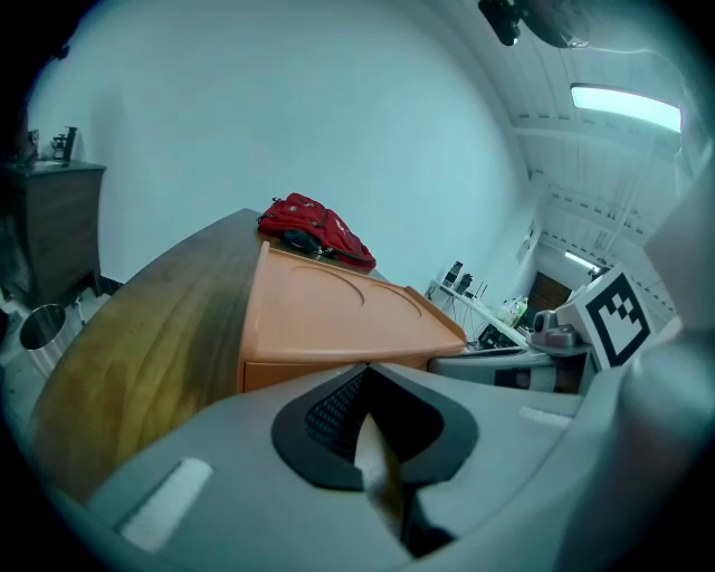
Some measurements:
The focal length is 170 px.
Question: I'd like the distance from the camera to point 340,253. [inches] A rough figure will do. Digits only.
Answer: 22

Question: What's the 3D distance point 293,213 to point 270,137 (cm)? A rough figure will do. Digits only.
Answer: 45

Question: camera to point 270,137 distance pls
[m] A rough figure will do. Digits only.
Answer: 0.54

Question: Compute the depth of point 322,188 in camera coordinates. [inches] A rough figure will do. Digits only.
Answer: 30

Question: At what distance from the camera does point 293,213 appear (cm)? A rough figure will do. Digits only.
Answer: 49

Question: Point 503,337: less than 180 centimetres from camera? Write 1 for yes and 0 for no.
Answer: 0

